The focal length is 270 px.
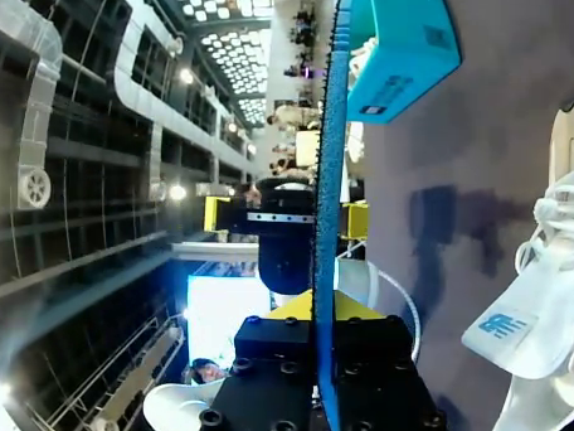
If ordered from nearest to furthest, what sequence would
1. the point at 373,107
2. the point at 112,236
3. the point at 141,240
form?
1. the point at 373,107
2. the point at 112,236
3. the point at 141,240

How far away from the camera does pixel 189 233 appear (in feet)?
26.752

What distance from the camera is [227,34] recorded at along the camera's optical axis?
665.5 centimetres

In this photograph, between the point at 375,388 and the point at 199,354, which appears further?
the point at 199,354

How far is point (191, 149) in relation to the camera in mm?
8079

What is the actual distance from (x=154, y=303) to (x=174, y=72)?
22.327ft

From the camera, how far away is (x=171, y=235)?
7657 mm

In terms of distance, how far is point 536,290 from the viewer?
90 mm

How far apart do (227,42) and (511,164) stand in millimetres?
8749

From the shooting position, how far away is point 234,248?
730.7 centimetres

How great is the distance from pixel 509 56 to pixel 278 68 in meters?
8.066

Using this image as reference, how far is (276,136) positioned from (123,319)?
6.950 m

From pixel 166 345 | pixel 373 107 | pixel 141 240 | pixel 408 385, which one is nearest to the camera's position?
pixel 408 385

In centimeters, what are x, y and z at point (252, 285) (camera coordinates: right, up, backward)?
(-26.6, -52.0, -192.4)

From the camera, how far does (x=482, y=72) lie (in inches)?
9.62

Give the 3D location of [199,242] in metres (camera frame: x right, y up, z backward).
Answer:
(-2.618, -0.826, -7.593)

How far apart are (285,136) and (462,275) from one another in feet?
24.996

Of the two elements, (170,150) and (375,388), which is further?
(170,150)

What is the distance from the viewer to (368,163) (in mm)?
836

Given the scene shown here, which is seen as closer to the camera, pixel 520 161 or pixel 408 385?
pixel 408 385

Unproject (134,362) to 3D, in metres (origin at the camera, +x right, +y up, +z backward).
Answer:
(-4.472, -4.180, -5.767)

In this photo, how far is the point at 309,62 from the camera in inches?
265.77

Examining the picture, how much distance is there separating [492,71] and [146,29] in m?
7.832
